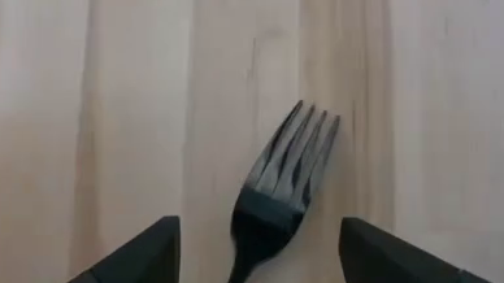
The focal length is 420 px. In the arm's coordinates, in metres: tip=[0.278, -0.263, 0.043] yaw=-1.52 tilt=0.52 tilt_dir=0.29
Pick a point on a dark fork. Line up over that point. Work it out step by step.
Dark fork: pixel (281, 183)
Where the gripper would land: (267, 232)
Error right in the image ≈ 0.005 m
Error up in the image ≈ 0.018 m
Image right, in the arm's axes = (cos(yaw), sin(yaw)) = (cos(-1.52), sin(-1.52)) = (0.051, -0.999)
Image up, in the arm's axes = (-sin(yaw), cos(yaw)) = (0.999, 0.051)
Move = error right × image right + error up × image up = 0.005 × (0.051, -0.999) + 0.018 × (0.999, 0.051) = (0.018, -0.004) m
Target = tip + move = (0.278, -0.263) + (0.018, -0.004) = (0.296, -0.267) m
Distance to move = √(0.018² + (-0.004)²) = 0.018 m
Lined up before moving (within 0.02 m)? 0.018 < 0.02, so yes
